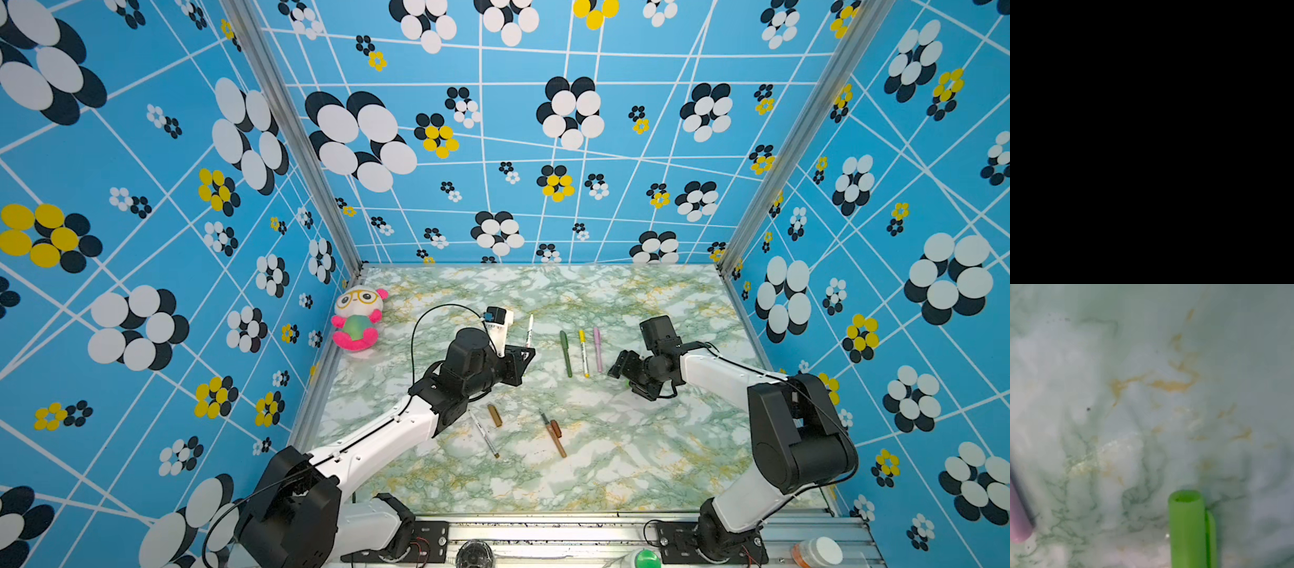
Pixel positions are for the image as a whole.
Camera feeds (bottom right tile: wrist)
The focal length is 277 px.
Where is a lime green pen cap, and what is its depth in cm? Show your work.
Position in the image: (1190, 561)
Opposite edges: (1171, 560), (1218, 558)
Size in pixels = √((1218 − 1171)² + (560 − 558)²) = 47 px
Physical size ≈ 1.5 cm
Distance = focal length × physical size / size in pixels = 277 × 1.5 / 47 = 8.8 cm
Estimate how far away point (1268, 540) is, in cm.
8.4
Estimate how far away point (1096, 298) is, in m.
0.085
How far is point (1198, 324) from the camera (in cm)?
7.6
